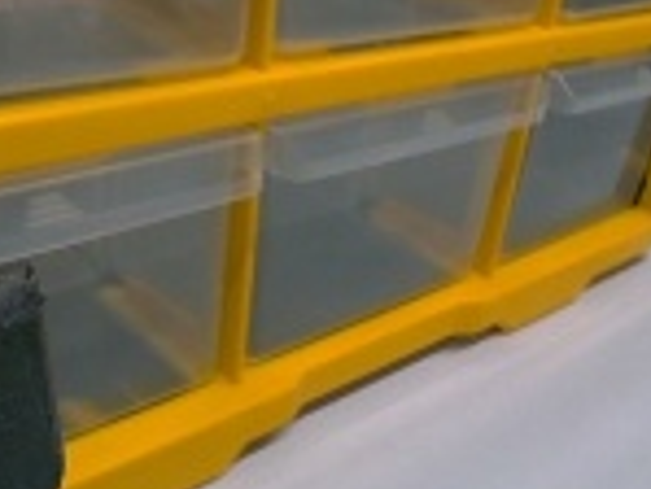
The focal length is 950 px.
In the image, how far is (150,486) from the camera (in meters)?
0.263

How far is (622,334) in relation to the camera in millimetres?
389

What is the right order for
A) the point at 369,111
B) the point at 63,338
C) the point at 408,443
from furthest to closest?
the point at 408,443
the point at 369,111
the point at 63,338

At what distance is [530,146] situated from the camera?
346mm

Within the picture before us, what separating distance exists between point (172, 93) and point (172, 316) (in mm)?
65

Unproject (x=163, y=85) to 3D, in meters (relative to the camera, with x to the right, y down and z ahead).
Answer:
(-0.036, -0.036, 0.224)

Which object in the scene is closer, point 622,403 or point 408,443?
point 408,443

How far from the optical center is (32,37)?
20.1cm

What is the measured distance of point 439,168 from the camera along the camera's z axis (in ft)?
1.030

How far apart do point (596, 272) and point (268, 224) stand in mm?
195

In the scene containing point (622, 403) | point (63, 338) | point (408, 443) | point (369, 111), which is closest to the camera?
point (63, 338)

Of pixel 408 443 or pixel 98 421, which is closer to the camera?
pixel 98 421

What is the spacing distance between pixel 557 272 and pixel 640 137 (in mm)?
77

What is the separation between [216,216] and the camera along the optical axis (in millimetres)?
252

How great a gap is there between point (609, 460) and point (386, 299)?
0.311 feet

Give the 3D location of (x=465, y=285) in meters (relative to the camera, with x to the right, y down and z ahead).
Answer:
(0.053, 0.016, 0.353)

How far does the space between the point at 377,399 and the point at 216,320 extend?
0.266 ft

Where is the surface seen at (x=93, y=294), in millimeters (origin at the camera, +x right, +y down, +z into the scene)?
(-55, 13, 236)

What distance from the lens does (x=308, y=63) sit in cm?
25.2

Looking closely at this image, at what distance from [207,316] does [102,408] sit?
1.48 inches

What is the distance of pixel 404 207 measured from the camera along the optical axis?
31.2 cm

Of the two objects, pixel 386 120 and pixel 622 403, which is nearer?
pixel 386 120

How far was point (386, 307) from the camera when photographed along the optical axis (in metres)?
0.329
